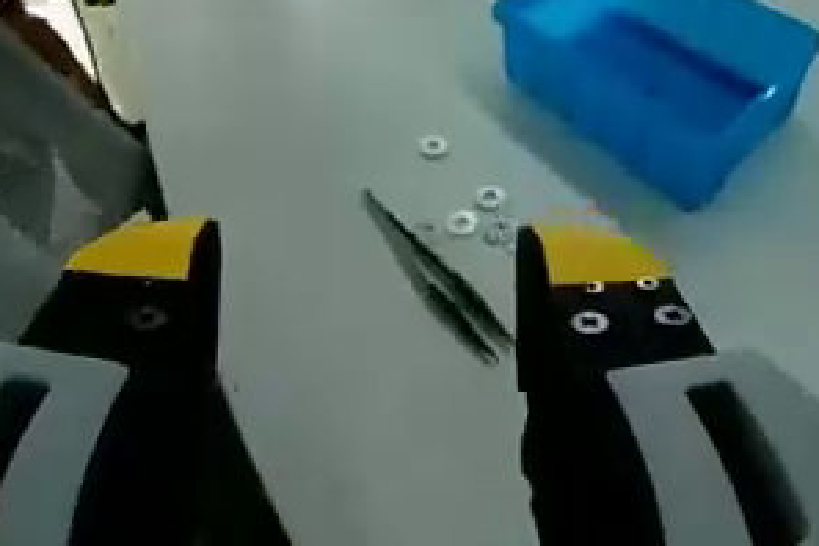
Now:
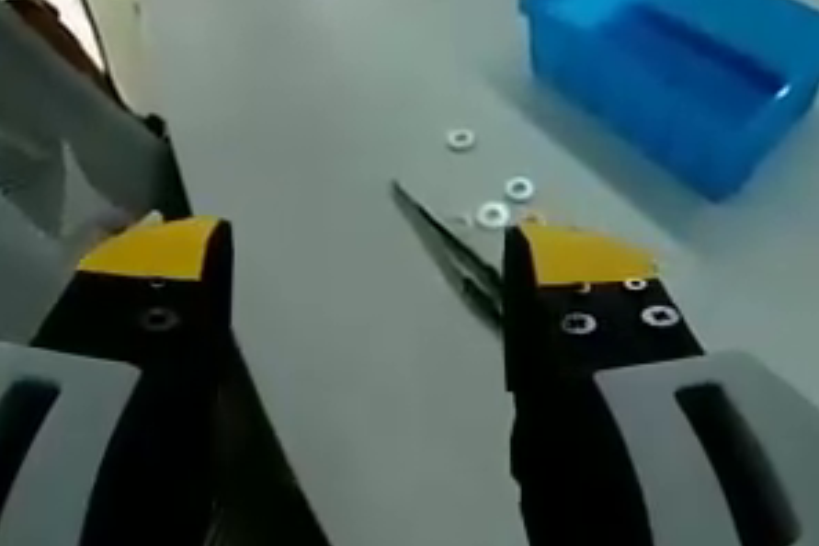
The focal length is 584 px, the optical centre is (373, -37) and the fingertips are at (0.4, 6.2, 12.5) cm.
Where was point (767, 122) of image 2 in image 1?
[744, 131]
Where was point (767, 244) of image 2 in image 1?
[746, 251]
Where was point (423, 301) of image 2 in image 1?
[393, 309]
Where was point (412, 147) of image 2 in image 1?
[386, 154]
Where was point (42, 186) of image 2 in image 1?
[25, 189]
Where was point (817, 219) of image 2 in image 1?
[793, 226]
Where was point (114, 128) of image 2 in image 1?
[95, 132]
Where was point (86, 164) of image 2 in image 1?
[71, 165]
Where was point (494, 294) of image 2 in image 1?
[458, 301]
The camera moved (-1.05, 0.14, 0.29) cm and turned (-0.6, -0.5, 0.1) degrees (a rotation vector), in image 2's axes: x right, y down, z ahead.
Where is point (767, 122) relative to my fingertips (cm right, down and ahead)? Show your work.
Match in image 1: (744, 131)
Lens distortion: too large to triangulate
Estimated depth ≈ 21.2 cm
Right of the camera ≈ 17.8 cm
Down from the camera ≈ 7.2 cm
From the fingertips = (right, down, depth) - fingertips = (17.8, 7.2, 21.2) - (0.4, 6.2, 12.5) = (17.4, 1.0, 8.7) cm
Between the fingers? no
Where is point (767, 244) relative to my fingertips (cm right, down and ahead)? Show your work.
Match in image 1: (746, 251)
Lens distortion: too large to triangulate
Estimated depth ≈ 20.2 cm
Right of the camera ≈ 18.3 cm
Down from the camera ≈ 13.1 cm
From the fingertips = (right, down, depth) - fingertips = (18.3, 13.1, 20.2) - (0.4, 6.2, 12.5) = (17.9, 6.9, 7.7) cm
Between the fingers? no
